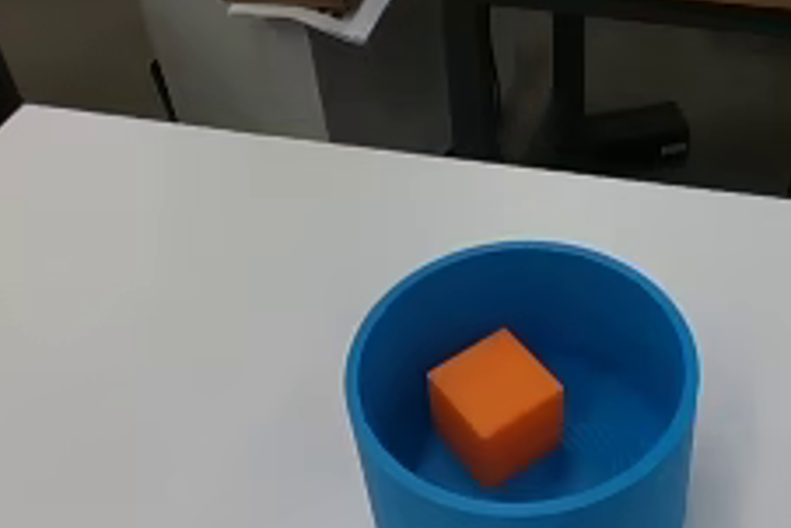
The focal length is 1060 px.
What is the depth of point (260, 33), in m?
1.651
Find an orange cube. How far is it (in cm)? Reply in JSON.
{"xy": [498, 403], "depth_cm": 54.1}
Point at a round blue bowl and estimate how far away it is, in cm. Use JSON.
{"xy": [404, 505], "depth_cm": 46.4}
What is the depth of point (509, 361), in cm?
56.0
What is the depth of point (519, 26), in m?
2.464
